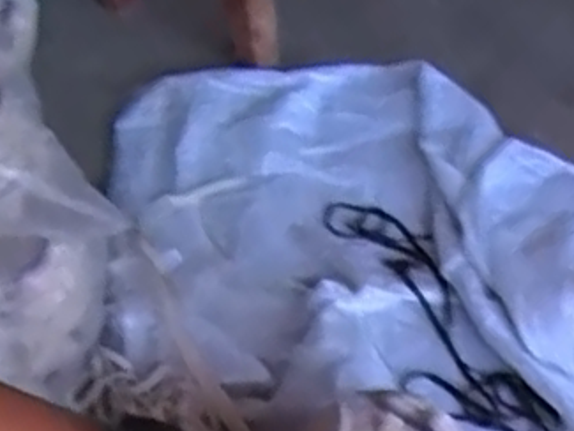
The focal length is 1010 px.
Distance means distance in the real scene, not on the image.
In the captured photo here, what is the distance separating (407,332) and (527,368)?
0.123 meters

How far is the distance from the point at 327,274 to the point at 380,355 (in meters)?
0.110

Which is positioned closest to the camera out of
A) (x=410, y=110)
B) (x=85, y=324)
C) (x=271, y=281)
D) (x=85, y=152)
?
(x=85, y=324)

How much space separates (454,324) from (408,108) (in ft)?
0.909

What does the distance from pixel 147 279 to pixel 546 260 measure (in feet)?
1.286

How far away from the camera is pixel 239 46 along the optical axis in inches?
46.06

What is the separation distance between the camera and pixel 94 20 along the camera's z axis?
4.006 feet

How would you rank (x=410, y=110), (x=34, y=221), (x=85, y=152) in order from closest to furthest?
(x=34, y=221) → (x=410, y=110) → (x=85, y=152)

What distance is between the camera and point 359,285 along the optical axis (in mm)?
1005

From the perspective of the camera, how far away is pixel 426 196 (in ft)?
3.562

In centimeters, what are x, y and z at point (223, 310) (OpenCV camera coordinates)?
(-6.1, 9.1, 98.8)

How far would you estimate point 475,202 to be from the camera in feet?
3.384

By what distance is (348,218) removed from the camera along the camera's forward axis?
1.072m

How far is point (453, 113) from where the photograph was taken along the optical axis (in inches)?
44.46

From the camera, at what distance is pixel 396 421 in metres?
0.749

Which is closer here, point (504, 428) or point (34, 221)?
point (34, 221)

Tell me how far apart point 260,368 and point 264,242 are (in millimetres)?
180

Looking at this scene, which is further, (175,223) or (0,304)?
(175,223)

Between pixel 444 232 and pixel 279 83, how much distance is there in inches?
10.45

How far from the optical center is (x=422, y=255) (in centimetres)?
103.8

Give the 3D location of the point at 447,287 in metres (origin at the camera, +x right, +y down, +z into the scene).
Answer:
(0.159, 0.071, 1.008)

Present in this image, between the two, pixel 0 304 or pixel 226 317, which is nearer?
pixel 0 304

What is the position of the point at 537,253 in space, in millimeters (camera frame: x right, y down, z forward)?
(249, 38, 1007)
